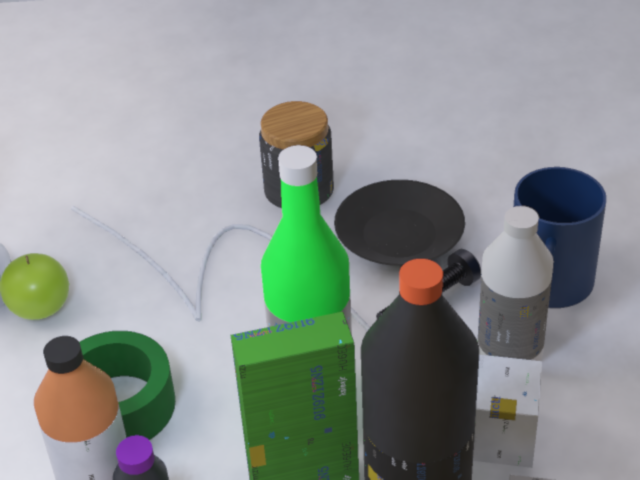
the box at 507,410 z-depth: 108.1 centimetres
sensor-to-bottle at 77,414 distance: 101.0 centimetres
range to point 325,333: 99.4 centimetres
